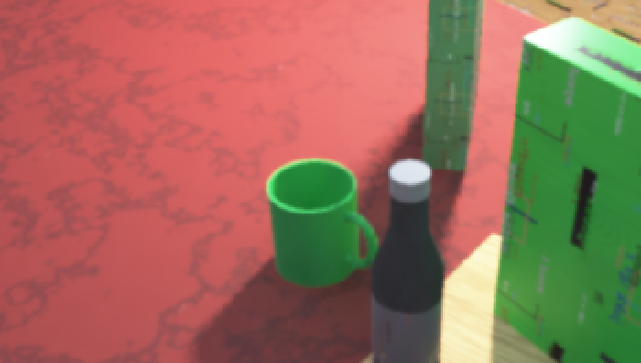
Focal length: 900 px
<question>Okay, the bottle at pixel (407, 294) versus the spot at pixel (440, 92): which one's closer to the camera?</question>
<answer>the bottle at pixel (407, 294)</answer>
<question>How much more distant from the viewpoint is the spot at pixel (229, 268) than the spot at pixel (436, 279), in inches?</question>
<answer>about 9.4 inches</answer>
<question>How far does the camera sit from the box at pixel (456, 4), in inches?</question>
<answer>about 37.3 inches</answer>
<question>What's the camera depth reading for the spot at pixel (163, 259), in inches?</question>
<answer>about 37.7 inches</answer>
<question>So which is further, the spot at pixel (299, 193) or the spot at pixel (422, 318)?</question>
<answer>the spot at pixel (299, 193)</answer>
